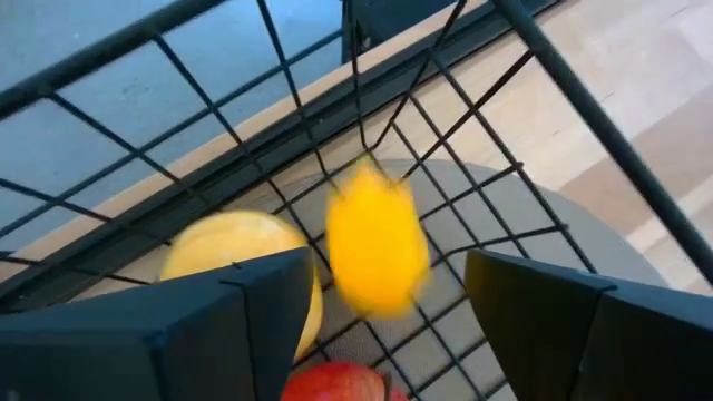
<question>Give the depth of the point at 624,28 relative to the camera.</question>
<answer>Its depth is about 244 millimeters.</answer>
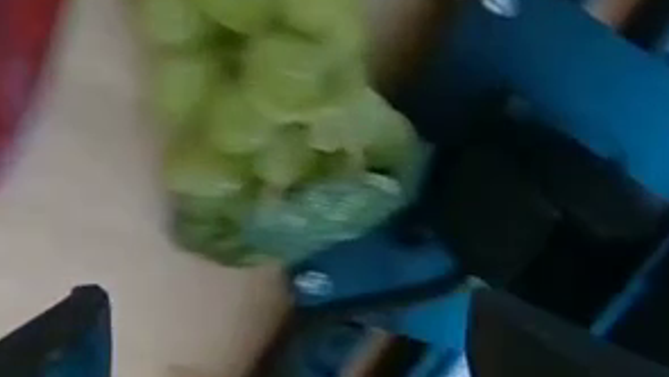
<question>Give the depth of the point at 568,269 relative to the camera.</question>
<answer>Its depth is about 201 millimeters.</answer>
